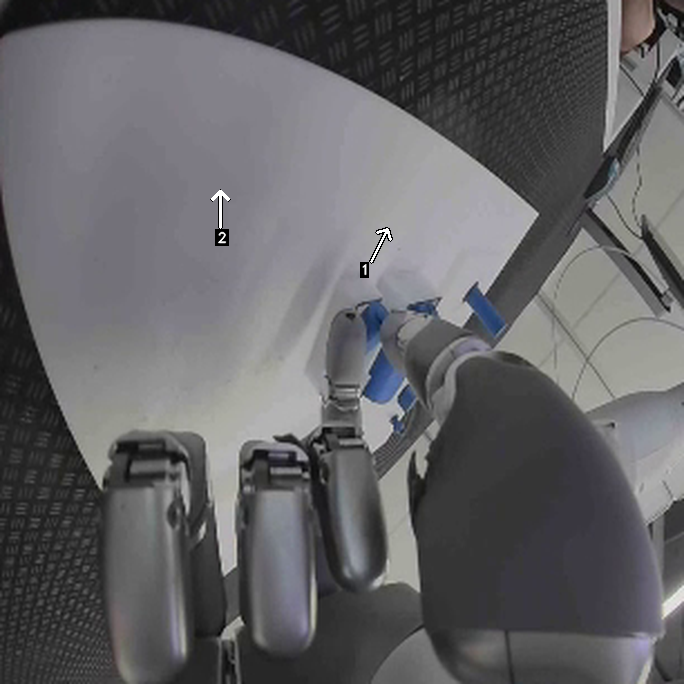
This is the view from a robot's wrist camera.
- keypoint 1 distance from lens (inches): 5.2
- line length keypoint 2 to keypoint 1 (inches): 3.1
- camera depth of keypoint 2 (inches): 2.9
